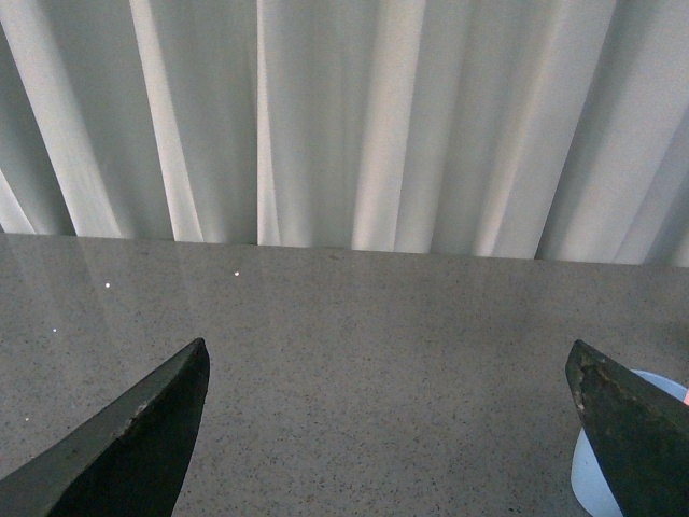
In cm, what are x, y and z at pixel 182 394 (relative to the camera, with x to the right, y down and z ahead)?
(-3.2, 2.6, 8.4)

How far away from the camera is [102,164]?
0.618 m

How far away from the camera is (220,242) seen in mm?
693

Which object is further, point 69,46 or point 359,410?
point 69,46

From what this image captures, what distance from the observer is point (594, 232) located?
2.084 feet

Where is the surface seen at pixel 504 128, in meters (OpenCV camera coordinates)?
(0.215, -0.183, 0.573)

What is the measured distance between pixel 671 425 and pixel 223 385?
41.6 cm

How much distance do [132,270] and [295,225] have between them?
0.799 ft

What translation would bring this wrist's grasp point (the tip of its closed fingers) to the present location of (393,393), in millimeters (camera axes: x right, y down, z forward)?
(41, 108, 329)

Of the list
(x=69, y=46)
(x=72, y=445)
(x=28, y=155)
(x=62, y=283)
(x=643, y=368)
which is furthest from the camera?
(x=28, y=155)

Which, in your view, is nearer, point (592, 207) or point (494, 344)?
point (494, 344)

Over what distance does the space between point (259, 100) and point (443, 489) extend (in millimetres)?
469

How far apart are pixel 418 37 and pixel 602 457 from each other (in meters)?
0.506

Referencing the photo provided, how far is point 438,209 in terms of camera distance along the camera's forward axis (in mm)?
647

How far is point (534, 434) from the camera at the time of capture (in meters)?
0.391

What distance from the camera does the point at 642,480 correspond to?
0.077 metres

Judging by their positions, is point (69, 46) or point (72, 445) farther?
point (69, 46)

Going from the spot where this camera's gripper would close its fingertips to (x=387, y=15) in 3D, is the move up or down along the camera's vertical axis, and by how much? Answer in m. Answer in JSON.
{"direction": "up", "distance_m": 0.310}

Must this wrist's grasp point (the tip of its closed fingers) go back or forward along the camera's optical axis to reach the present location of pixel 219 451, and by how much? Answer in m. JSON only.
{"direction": "forward", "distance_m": 0.268}

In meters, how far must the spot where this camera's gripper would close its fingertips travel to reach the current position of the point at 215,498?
0.304

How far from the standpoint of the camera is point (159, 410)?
0.076 meters

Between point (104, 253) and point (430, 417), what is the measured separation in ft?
1.766

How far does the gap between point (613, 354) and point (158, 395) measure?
1.773ft

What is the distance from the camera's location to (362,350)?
48.4 centimetres

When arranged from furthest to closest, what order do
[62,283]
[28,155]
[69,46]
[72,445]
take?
[28,155] → [62,283] → [69,46] → [72,445]

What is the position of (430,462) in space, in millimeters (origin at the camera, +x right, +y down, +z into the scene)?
(74, 169, 365)

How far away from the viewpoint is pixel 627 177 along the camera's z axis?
0.576 metres
